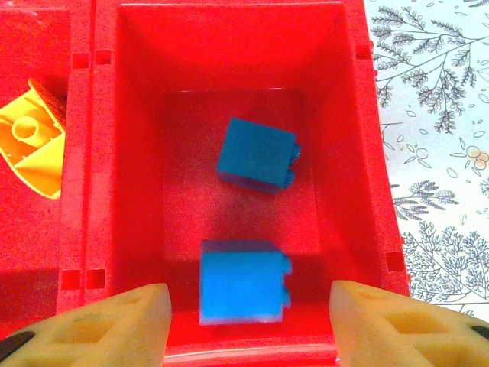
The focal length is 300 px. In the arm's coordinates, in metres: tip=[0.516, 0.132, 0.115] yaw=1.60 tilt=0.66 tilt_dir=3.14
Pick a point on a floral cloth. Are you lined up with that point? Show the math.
Floral cloth: at (432, 43)
Spot straight below the gripper: (245, 274)
Gap right in the image ~ 0.143 m
Gap up in the image ~ 0.162 m
Image right, in the arm's axes = (cos(yaw), sin(yaw)) = (cos(1.60), sin(1.60)) = (-0.029, 1.000)
Image up, in the arm's axes = (-sin(yaw), cos(yaw)) = (-1.000, -0.029)
Move = gap right * image right + gap up * image up = 0.143 * (-0.029, 1.000) + 0.162 * (-1.000, -0.029) = (-0.166, 0.138) m
Target = tip + move = (0.516, 0.132) + (-0.166, 0.138) = (0.350, 0.270) m
Length of the move = sqrt((-0.166)**2 + 0.138**2) = 0.216 m
Lined up (within 0.02 m)? 0.216 >= 0.02, so no
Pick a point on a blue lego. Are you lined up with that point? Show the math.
Blue lego: at (258, 153)
Spot straight below the gripper: (245, 274)
Gap right in the image ~ 0.008 m
Gap up in the image ~ 0.067 m
Image right, in the arm's axes = (cos(yaw), sin(yaw)) = (cos(1.60), sin(1.60)) = (-0.029, 1.000)
Image up, in the arm's axes = (-sin(yaw), cos(yaw)) = (-1.000, -0.029)
Move = gap right * image right + gap up * image up = 0.008 * (-0.029, 1.000) + 0.067 * (-1.000, -0.029) = (-0.067, 0.006) m
Target = tip + move = (0.516, 0.132) + (-0.067, 0.006) = (0.449, 0.138) m
Length of the move = sqrt((-0.067)**2 + 0.006**2) = 0.067 m
Lined up (within 0.02 m)? 0.067 >= 0.02, so no
